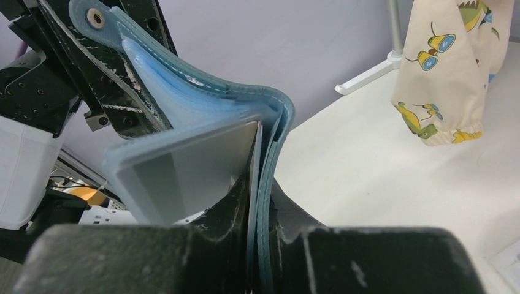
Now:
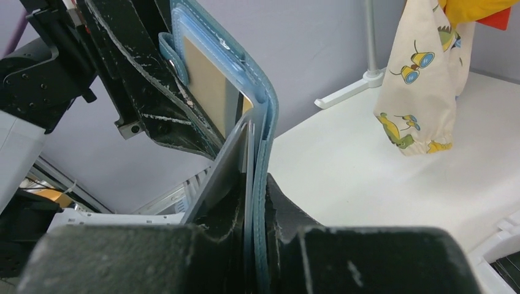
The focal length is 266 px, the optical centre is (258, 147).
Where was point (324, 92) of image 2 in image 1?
[345, 76]
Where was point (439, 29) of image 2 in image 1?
[462, 5]
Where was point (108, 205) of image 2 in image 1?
[138, 199]
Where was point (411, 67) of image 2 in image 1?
[429, 52]
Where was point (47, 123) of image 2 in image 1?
moved
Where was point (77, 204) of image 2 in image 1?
[111, 200]
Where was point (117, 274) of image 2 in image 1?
on the gripper
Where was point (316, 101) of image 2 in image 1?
[337, 88]
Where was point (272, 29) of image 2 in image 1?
[285, 16]
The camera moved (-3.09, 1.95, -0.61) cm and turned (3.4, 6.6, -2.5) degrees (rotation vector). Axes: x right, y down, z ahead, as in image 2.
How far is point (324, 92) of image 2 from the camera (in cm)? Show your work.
Same point in image 1: (345, 76)
Lens distortion: small
With the camera's turn undone = (345, 76) rotated by (-3.4, -6.6, 2.5) degrees = (314, 98)
Shift in x = 314 − 324 = -10 px
Pixels from centre = 314 − 258 = 56 px
Depth = (focal length × move right − pixels from centre × move ahead) ÷ shift = (266 × (-3.09) − 56 × (-0.61)) ÷ (-10) = (-821.94 − (-34.16)) ÷ (-10) = -787.78 ÷ (-10) = 78.8 cm
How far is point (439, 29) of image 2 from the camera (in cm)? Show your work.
Same point in image 1: (462, 5)
Lens distortion: small
With the camera's turn undone = (462, 5) rotated by (-3.4, -6.6, 2.5) degrees = (417, 42)
Shift in x = 417 − 439 = -22 px
Pixels from centre = 417 − 258 = 159 px
Depth = (focal length × move right − pixels from centre × move ahead) ÷ shift = (266 × (-3.09) − 159 × (-0.61)) ÷ (-22) = (-821.94 − (-96.99)) ÷ (-22) = -724.95 ÷ (-22) = 33.0 cm
